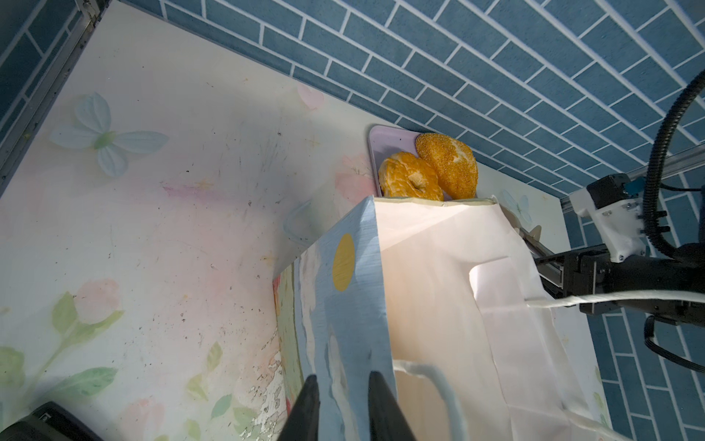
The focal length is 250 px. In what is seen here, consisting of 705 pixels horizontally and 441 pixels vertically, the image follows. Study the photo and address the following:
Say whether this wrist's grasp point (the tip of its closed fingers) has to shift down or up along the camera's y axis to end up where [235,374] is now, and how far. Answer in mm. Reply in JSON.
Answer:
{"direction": "down", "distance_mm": 99}

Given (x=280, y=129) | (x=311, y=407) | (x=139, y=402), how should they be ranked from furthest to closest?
(x=280, y=129), (x=139, y=402), (x=311, y=407)

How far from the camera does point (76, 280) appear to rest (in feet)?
0.866

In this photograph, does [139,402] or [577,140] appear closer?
[139,402]

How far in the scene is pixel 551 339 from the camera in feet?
0.549

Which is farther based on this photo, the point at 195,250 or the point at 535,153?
the point at 535,153

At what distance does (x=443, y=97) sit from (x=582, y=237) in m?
0.648

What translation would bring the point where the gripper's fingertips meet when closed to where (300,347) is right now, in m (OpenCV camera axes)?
(-0.033, 0.027, 0.098)

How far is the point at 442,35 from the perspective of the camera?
0.397m

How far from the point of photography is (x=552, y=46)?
39.9cm

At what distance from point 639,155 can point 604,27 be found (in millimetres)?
410

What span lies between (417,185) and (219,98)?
36.2 cm

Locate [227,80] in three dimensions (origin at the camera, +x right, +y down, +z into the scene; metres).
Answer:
(-0.194, -0.248, 0.411)

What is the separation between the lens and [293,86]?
1.519 ft

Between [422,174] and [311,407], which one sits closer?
[311,407]

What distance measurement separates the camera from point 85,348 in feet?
0.830

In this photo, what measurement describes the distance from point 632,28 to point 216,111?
636 millimetres

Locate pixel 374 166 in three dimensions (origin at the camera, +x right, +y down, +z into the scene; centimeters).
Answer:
(5.9, -13.2, 47.6)

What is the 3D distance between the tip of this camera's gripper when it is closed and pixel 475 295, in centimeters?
14.5

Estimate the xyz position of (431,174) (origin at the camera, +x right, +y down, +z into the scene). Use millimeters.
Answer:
(169, -118, 477)

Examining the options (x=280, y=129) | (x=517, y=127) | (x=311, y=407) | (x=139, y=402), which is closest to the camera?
(x=311, y=407)

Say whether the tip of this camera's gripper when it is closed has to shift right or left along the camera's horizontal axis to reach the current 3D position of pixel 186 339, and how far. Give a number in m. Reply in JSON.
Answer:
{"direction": "left", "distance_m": 0.183}

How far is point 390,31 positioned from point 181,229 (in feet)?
1.375

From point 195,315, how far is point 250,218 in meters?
0.136

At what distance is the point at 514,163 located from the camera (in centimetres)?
65.6

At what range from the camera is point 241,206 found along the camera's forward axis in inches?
14.10

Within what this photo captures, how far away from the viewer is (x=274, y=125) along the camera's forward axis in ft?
1.386
